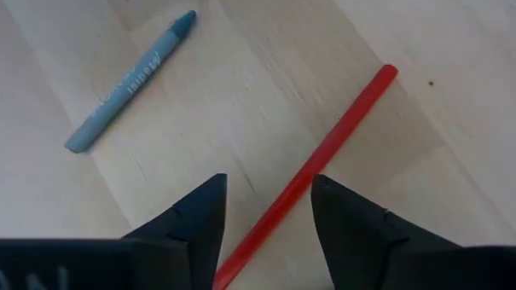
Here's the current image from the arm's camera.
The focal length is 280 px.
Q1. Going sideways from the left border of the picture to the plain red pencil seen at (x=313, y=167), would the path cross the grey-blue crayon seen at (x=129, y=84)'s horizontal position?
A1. yes

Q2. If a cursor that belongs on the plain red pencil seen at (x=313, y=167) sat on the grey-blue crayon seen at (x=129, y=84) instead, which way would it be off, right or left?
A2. left

